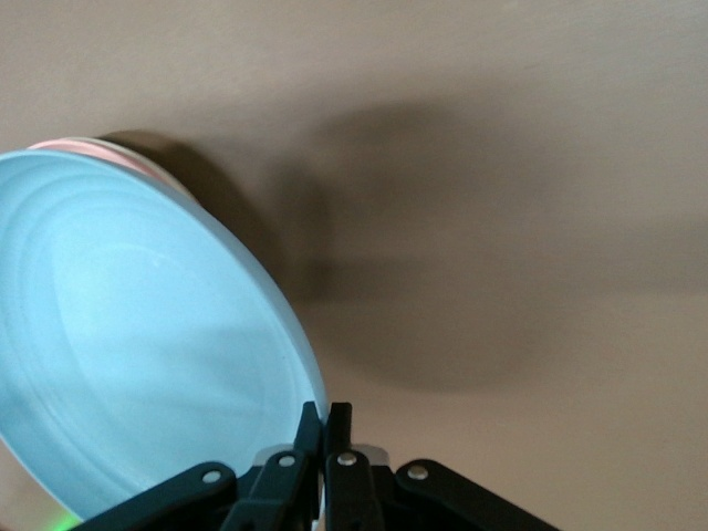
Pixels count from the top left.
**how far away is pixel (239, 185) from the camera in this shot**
29.5 cm

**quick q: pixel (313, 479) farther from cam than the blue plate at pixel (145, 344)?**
no

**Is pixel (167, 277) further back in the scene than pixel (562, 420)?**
no

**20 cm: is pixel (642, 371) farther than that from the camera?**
yes

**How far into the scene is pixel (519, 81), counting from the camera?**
22.2 cm

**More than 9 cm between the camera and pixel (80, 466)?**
yes

